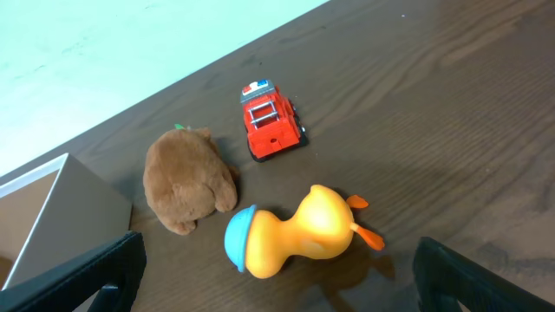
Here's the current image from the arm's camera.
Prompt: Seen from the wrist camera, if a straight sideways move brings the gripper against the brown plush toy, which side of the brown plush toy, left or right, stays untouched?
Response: left

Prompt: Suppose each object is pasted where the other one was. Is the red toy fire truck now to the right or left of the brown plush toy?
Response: left

